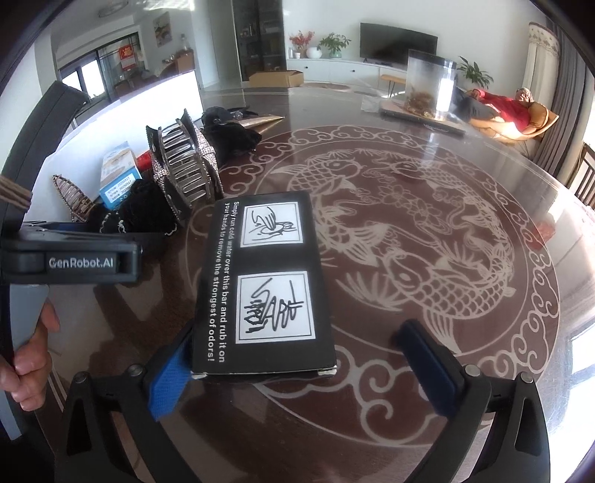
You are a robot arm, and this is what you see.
From the viewpoint of this photo, pixel column 416, row 432 is 79 mm away.
From the viewpoint of this photo, pixel column 230, row 125 is 207 mm away.
From the viewpoint of this photo, pixel column 157, row 356 is 72 mm away.
